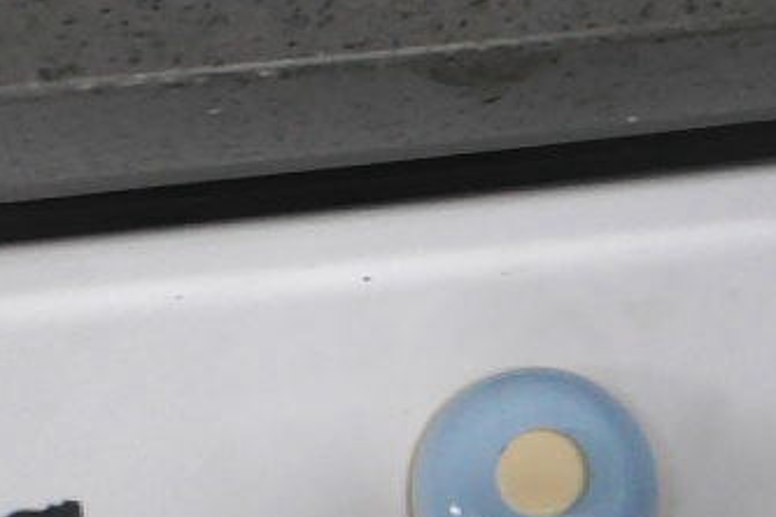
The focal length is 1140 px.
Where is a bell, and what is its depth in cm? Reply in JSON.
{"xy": [534, 492], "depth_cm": 25.4}
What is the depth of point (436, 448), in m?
0.268
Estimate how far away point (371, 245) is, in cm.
31.3
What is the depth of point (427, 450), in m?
0.271
